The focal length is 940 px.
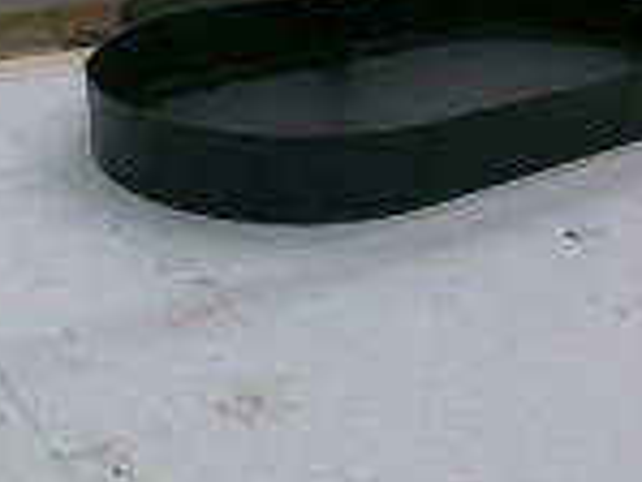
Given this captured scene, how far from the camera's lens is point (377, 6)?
0.452m

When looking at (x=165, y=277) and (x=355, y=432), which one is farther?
(x=165, y=277)

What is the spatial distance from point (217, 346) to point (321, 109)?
0.167m

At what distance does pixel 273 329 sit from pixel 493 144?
4.41 inches

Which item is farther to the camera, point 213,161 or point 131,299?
point 213,161

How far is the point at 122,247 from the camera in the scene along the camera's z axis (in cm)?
27.8

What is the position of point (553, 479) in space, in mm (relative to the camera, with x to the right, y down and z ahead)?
(47, 48, 198)

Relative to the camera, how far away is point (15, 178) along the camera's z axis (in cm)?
31.8

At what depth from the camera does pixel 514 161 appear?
32.2 cm

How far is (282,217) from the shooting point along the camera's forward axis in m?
0.293

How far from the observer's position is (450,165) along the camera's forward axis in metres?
0.304

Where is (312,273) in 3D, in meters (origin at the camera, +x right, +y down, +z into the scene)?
(-0.003, 0.009, 0.269)

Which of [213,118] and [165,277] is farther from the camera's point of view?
[213,118]

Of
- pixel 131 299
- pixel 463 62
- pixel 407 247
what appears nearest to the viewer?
pixel 131 299

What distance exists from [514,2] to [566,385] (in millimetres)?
313

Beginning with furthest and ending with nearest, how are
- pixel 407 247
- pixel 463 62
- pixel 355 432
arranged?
pixel 463 62, pixel 407 247, pixel 355 432

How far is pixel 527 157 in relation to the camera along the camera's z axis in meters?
0.326

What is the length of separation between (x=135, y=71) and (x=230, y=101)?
4.1 centimetres

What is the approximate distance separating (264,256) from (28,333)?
72 millimetres

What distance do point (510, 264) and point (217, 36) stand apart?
191 mm

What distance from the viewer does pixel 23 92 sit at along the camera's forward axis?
1.302ft

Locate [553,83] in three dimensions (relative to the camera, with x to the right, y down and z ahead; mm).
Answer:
(104, -71, 420)

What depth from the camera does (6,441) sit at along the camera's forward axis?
203mm
